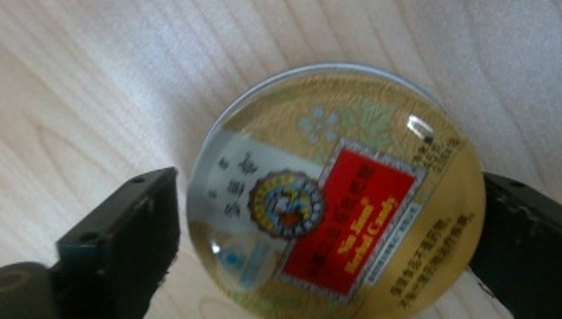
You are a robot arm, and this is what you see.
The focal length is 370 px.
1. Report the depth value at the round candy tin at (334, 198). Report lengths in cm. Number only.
7.3
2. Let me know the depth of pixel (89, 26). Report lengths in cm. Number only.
9.6
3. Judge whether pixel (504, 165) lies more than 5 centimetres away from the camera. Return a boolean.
True
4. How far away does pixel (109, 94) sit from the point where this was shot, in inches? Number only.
4.0
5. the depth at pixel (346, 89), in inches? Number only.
2.7
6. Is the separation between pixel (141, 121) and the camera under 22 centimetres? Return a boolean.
True
